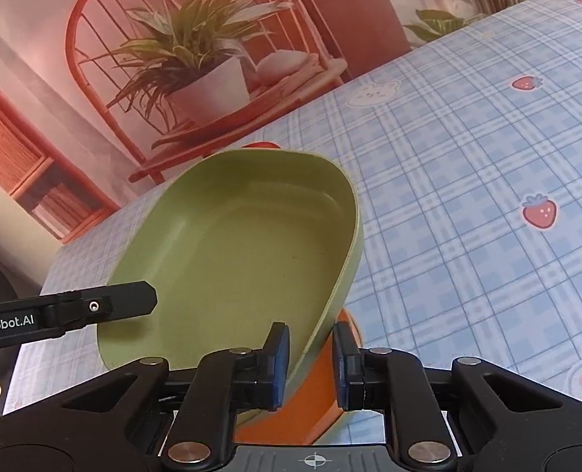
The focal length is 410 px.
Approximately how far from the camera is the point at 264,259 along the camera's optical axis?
20.3 centimetres

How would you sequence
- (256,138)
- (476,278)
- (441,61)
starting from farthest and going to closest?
(256,138)
(441,61)
(476,278)

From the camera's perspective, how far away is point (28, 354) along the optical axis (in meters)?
0.499

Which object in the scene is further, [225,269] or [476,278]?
[476,278]

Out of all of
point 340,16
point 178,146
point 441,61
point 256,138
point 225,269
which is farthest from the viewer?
point 178,146

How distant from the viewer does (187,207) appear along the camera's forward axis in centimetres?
23.7

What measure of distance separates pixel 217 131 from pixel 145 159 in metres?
0.163

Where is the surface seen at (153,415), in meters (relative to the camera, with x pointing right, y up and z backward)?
(-0.028, -0.036, -0.074)

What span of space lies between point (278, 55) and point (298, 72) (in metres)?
0.047

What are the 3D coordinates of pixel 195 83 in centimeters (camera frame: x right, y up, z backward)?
(-16.3, 25.6, -64.2)

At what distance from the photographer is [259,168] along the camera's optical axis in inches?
8.63

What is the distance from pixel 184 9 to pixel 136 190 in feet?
1.296

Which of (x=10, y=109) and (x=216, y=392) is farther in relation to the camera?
(x=10, y=109)

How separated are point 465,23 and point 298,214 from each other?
1.958 feet

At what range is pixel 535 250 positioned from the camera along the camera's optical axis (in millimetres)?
227

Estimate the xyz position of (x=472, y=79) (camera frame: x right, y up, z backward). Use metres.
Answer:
(0.185, 0.161, -0.368)

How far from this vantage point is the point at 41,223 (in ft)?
2.698

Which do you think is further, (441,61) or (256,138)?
(256,138)

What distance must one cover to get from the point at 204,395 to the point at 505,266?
221 millimetres

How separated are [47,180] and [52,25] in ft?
1.105

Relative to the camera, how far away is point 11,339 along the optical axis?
139 mm

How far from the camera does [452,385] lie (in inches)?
3.20

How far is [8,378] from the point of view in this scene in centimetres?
111.4
